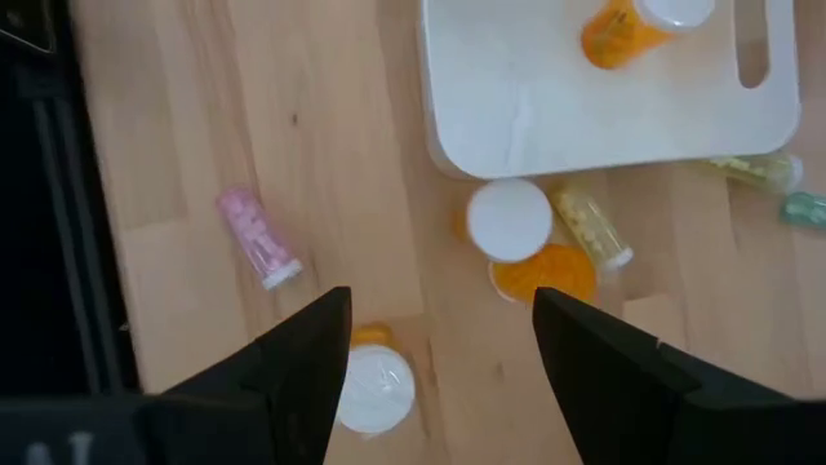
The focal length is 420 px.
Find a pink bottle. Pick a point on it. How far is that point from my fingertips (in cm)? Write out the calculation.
Where the fingertips would meet: at (452, 304), depth ~ 10.9 cm
Pink bottle: at (260, 239), depth ~ 25.6 cm
Ahead = object depth - fingertip depth = 25.6 - 10.9 = 14.7 cm
Right of the fingertips ~ -10.3 cm
Down from the fingertips ~ -1.5 cm
Distance = sqrt(ahead**2 + right**2 + down**2) = sqrt(14.7**2 + (-10.3)**2 + (-1.5)**2) = 18.0 cm
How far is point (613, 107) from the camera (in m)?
0.290
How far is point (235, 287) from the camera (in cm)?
27.1
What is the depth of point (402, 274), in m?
0.282
